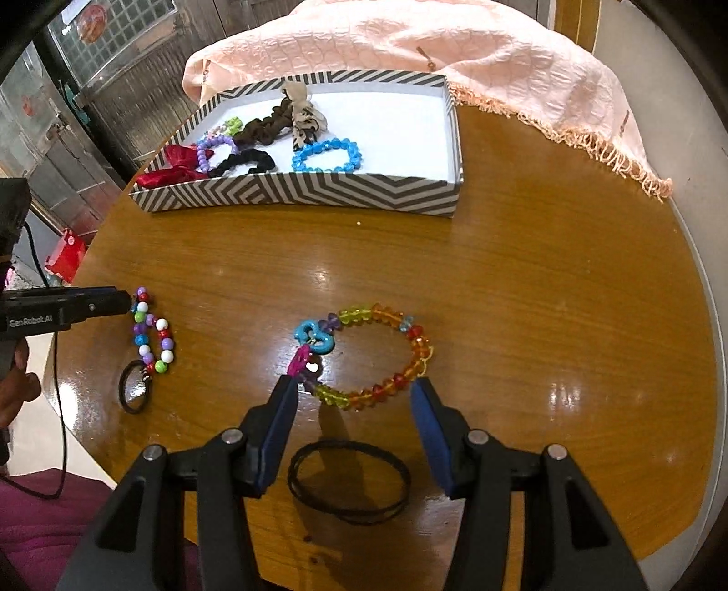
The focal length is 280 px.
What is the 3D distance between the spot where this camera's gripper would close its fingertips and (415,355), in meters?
0.043

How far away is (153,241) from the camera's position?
0.752ft

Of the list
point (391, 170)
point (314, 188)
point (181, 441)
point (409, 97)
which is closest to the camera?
point (181, 441)

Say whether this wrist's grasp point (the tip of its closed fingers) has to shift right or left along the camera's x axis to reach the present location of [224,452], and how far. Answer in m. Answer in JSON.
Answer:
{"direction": "left", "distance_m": 0.038}

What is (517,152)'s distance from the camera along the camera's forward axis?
22.0cm

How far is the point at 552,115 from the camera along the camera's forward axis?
0.222 meters

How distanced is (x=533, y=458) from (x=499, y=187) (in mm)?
217

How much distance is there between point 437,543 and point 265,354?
0.155 m

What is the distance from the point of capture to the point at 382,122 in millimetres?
248

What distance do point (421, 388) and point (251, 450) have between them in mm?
67

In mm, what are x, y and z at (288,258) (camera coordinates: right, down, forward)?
(-46, -37, 193)

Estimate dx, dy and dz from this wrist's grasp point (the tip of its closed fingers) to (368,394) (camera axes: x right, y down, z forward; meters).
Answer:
(0.007, 0.008, 0.015)

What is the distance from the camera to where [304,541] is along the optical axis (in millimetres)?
118

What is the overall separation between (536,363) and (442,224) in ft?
0.384

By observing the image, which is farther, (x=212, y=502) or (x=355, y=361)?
(x=355, y=361)

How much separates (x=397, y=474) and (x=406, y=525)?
3.2 centimetres

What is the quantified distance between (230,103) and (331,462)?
1.561ft

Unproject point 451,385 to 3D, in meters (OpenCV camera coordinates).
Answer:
(0.056, 0.042, 0.146)

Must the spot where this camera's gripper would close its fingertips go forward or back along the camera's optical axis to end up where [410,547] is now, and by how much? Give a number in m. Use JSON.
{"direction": "back", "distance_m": 0.019}

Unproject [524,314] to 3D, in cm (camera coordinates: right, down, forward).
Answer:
(11.1, 0.2, 15.6)

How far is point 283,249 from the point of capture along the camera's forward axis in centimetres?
19.6

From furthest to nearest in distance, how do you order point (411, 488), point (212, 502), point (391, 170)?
1. point (391, 170)
2. point (411, 488)
3. point (212, 502)

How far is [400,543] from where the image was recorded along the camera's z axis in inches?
4.41

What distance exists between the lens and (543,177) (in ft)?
0.665

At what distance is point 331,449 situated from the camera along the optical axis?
13.9 centimetres

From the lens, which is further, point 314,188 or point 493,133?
point 493,133

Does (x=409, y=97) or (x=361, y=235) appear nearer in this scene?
(x=361, y=235)
